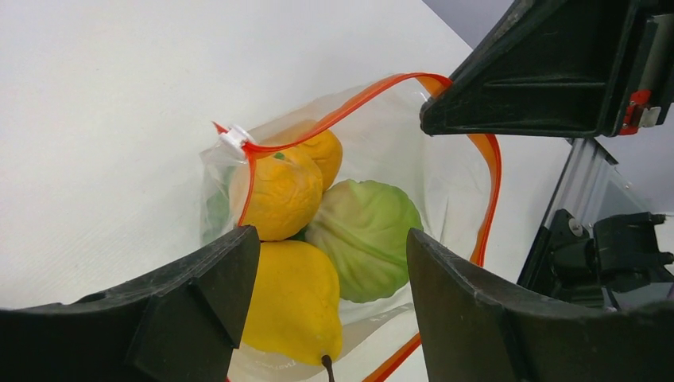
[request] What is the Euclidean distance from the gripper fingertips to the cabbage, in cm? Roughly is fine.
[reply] 11
